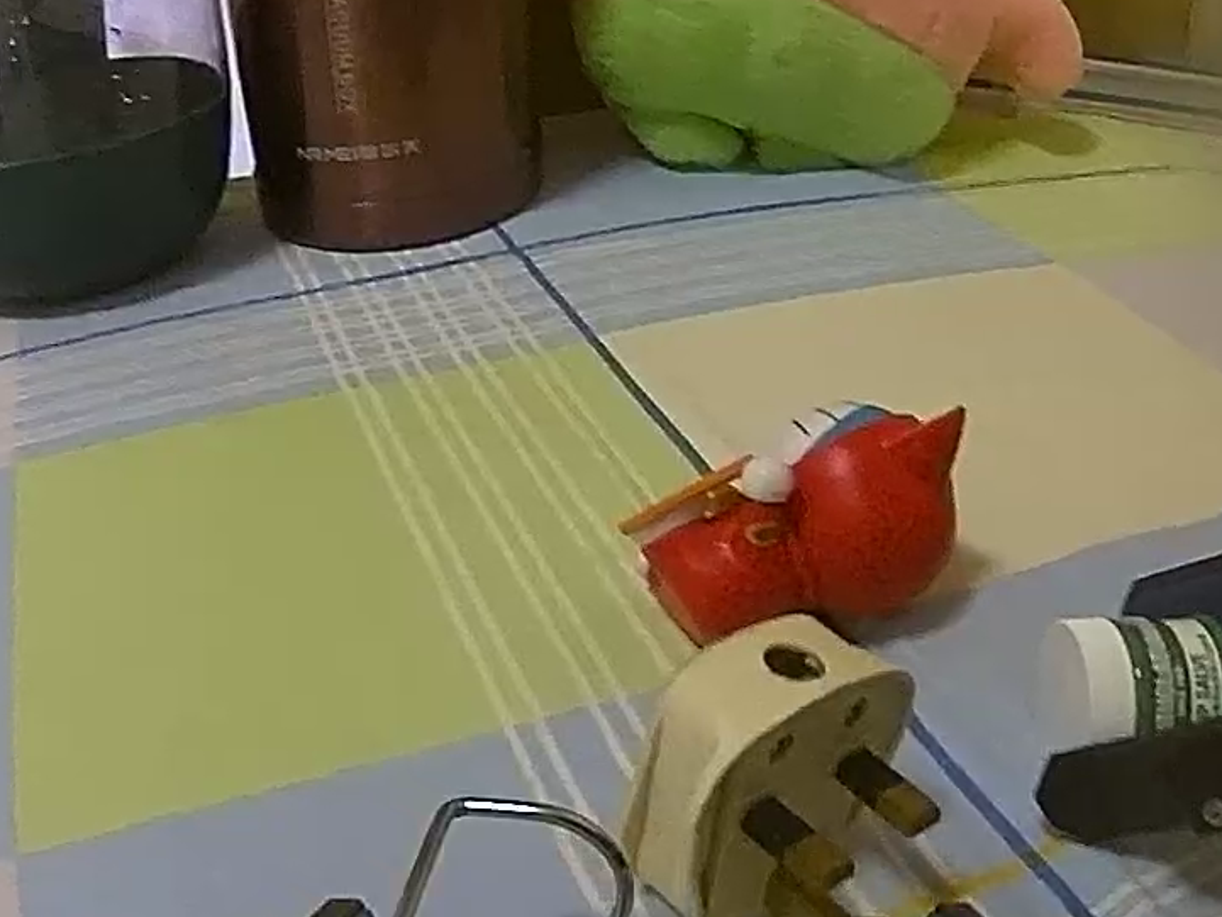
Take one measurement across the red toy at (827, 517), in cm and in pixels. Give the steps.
Real size ≈ 6.4 cm
Edge pixels: (640, 546), (954, 498)
Size in the image = √((954 − 640)² + (546 − 498)²) = 318 px
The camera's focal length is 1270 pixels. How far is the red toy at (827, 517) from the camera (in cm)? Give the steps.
Depth = focal length × real size / size in the image = 1270 × 6.4 / 318 = 25.6 cm
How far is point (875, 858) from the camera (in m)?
0.223
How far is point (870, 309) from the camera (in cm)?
38.7
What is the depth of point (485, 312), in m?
0.386
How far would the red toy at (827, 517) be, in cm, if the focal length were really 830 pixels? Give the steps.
Depth = focal length × real size / size in the image = 830 × 6.4 / 318 = 16.7 cm
